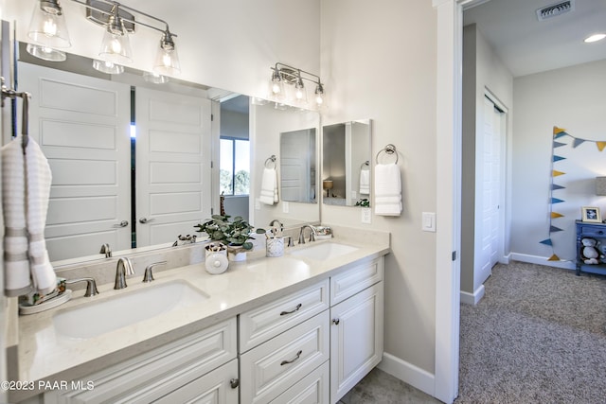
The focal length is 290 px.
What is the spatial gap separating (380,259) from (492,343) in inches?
51.9

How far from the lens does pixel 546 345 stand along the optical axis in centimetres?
230

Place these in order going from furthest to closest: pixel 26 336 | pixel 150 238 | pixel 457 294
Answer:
pixel 457 294 → pixel 150 238 → pixel 26 336

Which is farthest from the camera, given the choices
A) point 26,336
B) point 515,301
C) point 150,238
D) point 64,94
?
point 515,301

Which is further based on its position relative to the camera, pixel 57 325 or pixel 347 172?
pixel 347 172

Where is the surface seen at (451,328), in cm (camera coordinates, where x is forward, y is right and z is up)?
(169, 86, -73)

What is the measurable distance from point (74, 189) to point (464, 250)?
3.24m

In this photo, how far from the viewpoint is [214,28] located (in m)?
1.68

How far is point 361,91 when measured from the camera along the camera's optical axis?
6.82ft

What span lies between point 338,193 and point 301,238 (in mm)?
462

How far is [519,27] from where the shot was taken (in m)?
2.96

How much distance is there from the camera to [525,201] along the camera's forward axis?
4.41m

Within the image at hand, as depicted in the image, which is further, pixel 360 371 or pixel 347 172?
pixel 347 172

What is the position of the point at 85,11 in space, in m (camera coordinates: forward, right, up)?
(1.25, -0.93, 0.81)

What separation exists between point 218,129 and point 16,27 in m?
0.88

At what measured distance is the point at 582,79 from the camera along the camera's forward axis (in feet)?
12.9

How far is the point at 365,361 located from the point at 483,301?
202cm

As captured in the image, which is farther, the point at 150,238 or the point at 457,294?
the point at 457,294

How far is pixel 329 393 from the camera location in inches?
60.5

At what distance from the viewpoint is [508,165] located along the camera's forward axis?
4418 mm

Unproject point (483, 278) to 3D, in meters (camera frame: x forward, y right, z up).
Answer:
(3.45, 2.13, -0.90)

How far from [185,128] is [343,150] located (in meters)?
1.14

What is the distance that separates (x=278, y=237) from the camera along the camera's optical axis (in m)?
2.02
